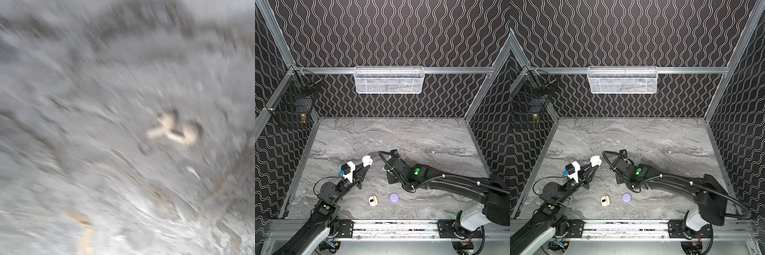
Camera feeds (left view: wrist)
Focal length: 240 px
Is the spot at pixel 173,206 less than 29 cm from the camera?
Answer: Yes
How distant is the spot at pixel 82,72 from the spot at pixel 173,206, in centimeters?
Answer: 16.3 cm or so.
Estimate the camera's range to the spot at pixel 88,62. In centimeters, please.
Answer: The camera is 27.7 cm from the spot at pixel 88,62.
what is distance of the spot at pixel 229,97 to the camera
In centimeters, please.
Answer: Approximately 22.4 cm.
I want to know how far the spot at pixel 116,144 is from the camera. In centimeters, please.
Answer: About 24.7 cm from the camera.
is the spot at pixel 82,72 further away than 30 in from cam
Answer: No
